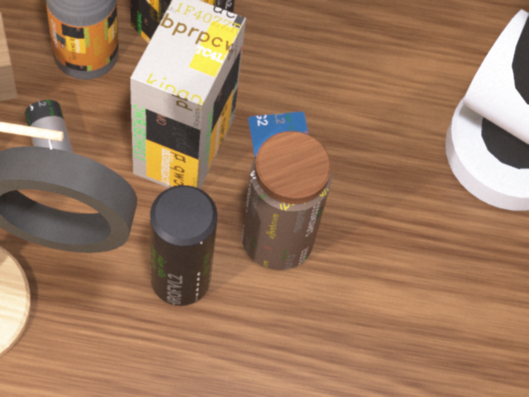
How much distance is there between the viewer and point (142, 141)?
106.6 cm

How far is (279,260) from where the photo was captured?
1072 millimetres

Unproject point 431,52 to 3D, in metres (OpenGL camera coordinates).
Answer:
(0.165, 0.144, -1.214)

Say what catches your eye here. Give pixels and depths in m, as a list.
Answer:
- jar (285, 199): 0.973 m
- box (185, 93): 0.978 m

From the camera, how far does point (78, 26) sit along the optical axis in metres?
1.09

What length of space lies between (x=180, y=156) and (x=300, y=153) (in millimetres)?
127

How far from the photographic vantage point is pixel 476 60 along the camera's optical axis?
1214mm

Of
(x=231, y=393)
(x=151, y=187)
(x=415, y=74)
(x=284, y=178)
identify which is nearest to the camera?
(x=284, y=178)

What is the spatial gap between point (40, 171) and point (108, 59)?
41.1cm

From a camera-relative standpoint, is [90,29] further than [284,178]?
Yes

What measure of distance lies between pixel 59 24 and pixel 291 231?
285mm

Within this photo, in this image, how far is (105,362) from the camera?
104.5cm

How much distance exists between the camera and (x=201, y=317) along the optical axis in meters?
1.07

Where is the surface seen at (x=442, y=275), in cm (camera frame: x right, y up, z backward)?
(16.0, -6.9, -110.7)

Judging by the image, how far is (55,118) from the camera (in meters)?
1.11

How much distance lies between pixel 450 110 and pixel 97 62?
33.9 centimetres

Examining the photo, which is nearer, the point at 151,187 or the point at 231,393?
the point at 231,393

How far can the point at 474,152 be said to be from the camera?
1.13 metres
